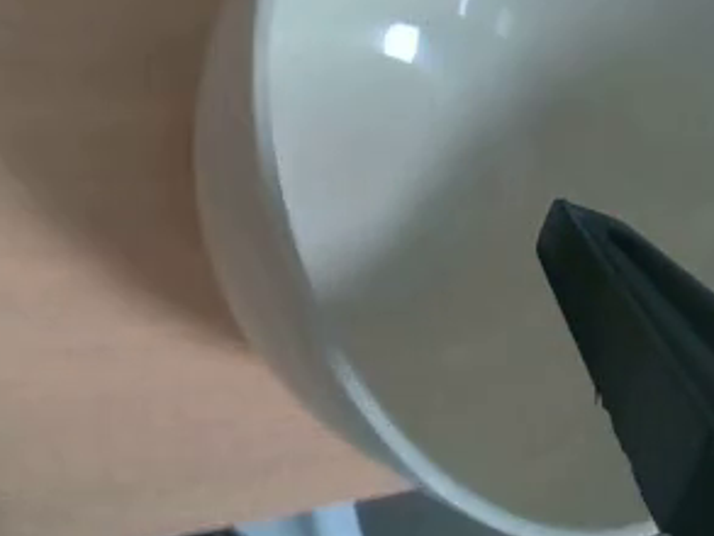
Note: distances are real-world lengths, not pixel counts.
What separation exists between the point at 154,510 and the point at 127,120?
77mm

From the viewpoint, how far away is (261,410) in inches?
6.46

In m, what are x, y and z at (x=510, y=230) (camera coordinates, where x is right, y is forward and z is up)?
(0.036, 0.203, 0.009)

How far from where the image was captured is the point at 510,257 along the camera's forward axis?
7.95 inches

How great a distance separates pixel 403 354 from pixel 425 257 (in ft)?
0.082

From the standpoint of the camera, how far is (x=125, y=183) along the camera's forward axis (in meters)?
0.154

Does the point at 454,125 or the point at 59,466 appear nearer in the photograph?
the point at 59,466

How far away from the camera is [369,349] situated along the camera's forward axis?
182 millimetres

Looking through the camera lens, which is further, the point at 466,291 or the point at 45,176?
the point at 466,291

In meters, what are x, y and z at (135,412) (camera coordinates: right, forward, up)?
(-0.042, 0.147, -0.028)

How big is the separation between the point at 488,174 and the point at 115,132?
9.3 centimetres

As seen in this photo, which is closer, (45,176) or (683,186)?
(45,176)

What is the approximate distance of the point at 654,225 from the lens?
20.6 centimetres

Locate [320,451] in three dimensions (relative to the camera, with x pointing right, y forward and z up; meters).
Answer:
(-0.008, 0.172, -0.039)

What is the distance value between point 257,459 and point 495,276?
0.075 metres

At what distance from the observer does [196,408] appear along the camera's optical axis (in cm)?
15.5

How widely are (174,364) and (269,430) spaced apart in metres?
0.025

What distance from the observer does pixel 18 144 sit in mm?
141

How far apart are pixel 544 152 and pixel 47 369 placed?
0.129m

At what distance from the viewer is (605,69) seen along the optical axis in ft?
0.649

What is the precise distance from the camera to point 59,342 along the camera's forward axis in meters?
0.140
